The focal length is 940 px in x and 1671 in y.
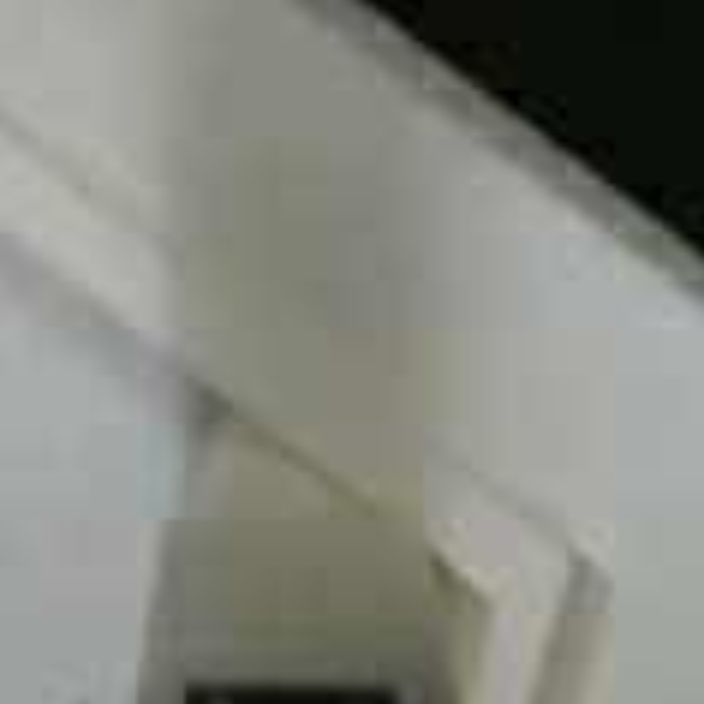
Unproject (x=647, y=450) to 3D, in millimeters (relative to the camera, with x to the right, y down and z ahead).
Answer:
(34, 6, 114)

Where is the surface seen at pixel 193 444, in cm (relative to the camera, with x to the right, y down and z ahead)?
(-2.4, 0.8, 13.9)

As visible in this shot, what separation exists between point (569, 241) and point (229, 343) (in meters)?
0.039

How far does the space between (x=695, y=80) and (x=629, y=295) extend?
0.031m

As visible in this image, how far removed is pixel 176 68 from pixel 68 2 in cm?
1.3

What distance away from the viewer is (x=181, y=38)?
104 mm

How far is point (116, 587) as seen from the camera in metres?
0.144

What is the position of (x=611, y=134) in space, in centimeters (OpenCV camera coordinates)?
(3.5, -1.7, 13.3)

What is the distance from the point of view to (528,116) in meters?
0.132

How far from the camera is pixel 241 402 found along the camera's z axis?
11.2 centimetres

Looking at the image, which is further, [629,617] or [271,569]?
[629,617]

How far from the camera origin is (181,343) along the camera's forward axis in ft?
0.362

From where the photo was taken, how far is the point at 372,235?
108 millimetres

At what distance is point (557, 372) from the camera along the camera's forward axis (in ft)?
0.366

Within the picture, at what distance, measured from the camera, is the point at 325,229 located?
0.355 ft

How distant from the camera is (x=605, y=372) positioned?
0.367ft

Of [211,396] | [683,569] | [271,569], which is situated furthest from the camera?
[211,396]

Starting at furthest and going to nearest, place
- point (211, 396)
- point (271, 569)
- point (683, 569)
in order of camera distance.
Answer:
point (211, 396)
point (683, 569)
point (271, 569)

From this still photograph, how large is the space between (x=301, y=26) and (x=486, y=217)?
0.95 inches

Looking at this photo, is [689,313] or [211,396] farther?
[211,396]

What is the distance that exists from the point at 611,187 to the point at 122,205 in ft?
0.219

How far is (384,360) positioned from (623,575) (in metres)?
0.032
